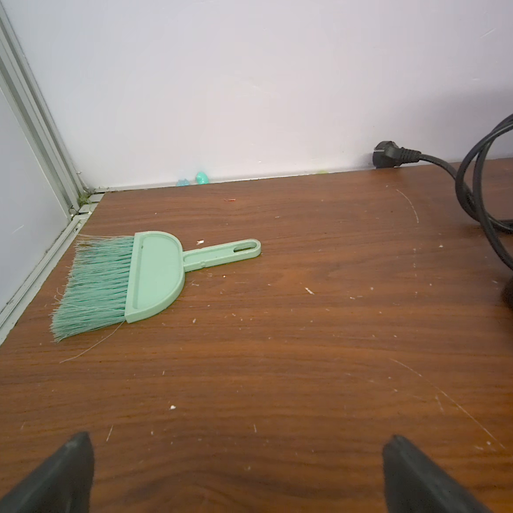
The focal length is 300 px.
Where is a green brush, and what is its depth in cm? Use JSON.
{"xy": [127, 272], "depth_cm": 28.7}
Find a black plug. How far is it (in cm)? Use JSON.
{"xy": [391, 155], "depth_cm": 39.0}
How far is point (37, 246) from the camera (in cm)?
39.6
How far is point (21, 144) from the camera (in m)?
0.385
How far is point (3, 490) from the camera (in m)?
0.173
